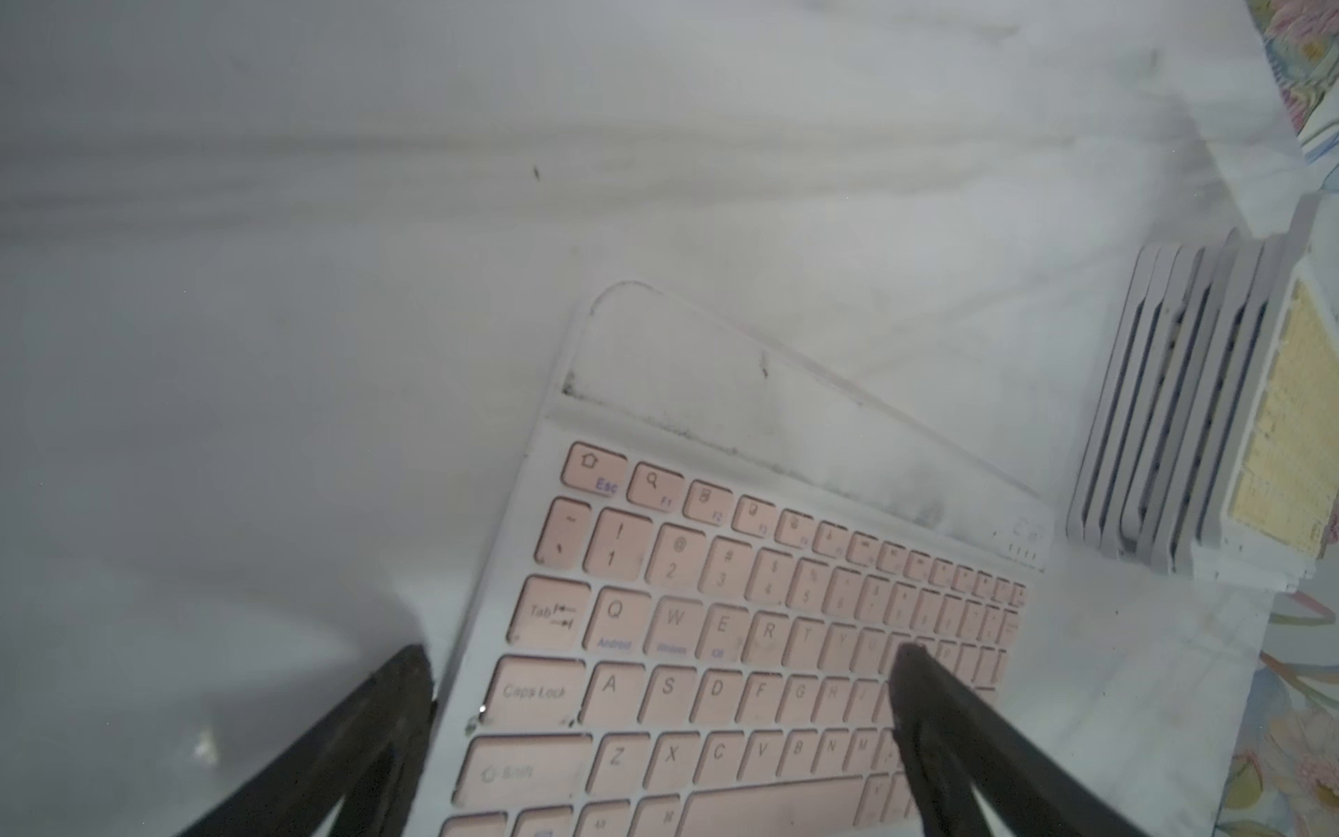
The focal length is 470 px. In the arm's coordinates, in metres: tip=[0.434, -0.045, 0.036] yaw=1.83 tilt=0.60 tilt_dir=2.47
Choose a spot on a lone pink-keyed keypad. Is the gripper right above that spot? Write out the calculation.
Lone pink-keyed keypad: pixel (724, 652)
Where the gripper would land: (622, 620)
Offset right in the image ≈ 0.031 m
Offset up in the image ≈ -0.017 m
Image right, in the arm's axes = (cos(yaw), sin(yaw)) = (cos(1.83), sin(1.83)) = (-0.256, 0.967)
Image up, in the arm's axes = (-sin(yaw), cos(yaw)) = (-0.967, -0.256)
Move = offset right · image right + offset up · image up = 0.031 · (-0.256, 0.967) + (-0.017) · (-0.967, -0.256) = (0.009, 0.034) m
Goal = tip + move = (0.434, -0.045) + (0.009, 0.034) = (0.443, -0.011) m
Distance to move = √(0.009² + 0.034²) = 0.035 m
Lined up (within 0.02 m)? 0.035 ≥ 0.02, so no
